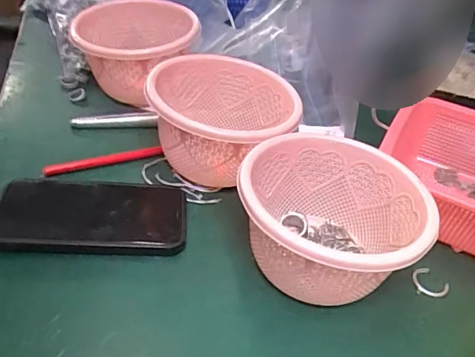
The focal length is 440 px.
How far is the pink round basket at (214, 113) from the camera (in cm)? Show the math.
Opposite edges: (149, 105), (302, 105)
True size ~ 15.4 cm
Size in the image = 302 - 149 = 153 px
Distance from the camera = focal length * true size / size in the image = 440 * 15.4 / 153 = 44.3 cm
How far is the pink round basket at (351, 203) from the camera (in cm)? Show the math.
Opposite edges: (248, 221), (440, 221)
True size ~ 15.5 cm
Size in the image = 440 - 248 = 192 px
Distance from the camera = focal length * true size / size in the image = 440 * 15.5 / 192 = 35.5 cm
